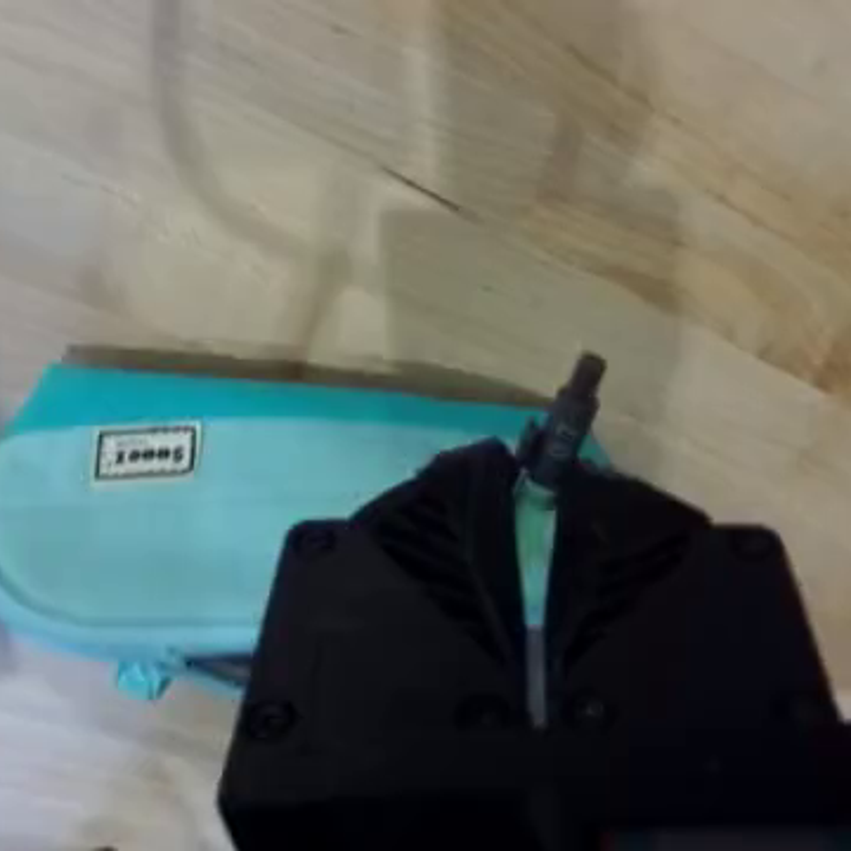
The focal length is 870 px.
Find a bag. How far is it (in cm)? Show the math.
Pixel: (197, 525)
Opposite edges: (237, 687), (262, 381)
Apparent size = sqrt((262 - 237)^2 + (687 - 381)^2) = 307 px
Real size ≈ 10.4 cm
Distance from the camera = focal length * real size / apparent size = 870 * 10.4 / 307 = 29.5 cm
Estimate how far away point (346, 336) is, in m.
0.328
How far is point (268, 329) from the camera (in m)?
0.322
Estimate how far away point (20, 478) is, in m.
0.284
